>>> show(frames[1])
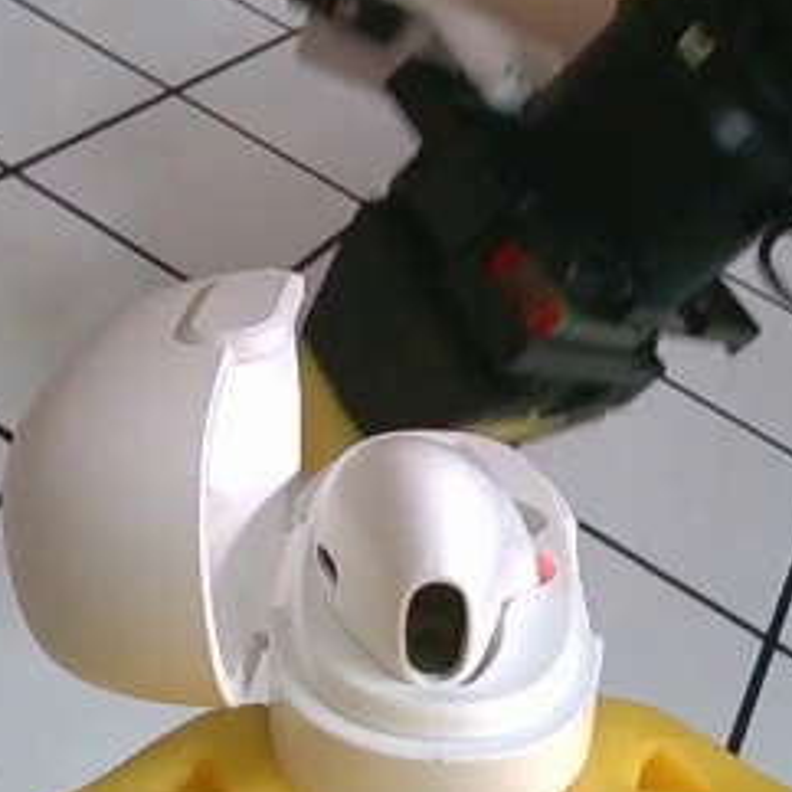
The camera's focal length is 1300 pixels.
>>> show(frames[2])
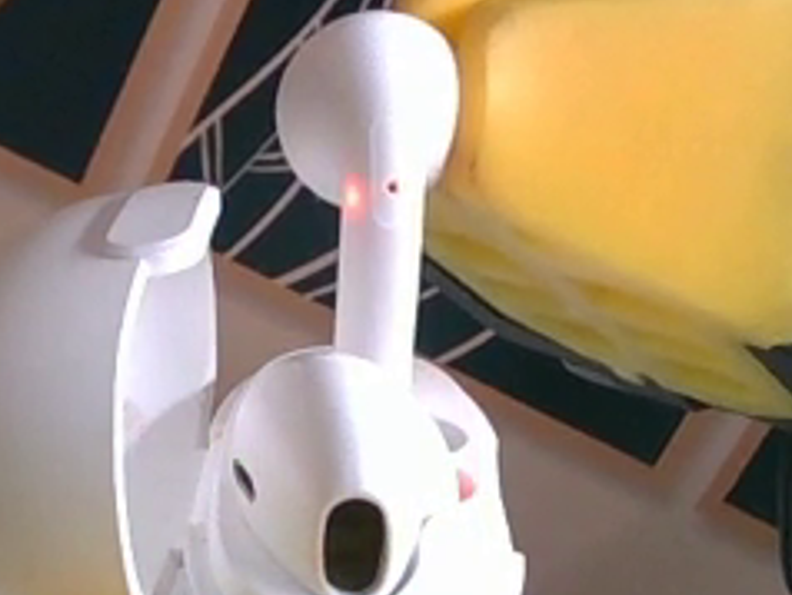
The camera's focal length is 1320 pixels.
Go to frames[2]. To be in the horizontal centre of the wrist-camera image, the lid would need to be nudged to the right.
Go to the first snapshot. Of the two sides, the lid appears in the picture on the left.
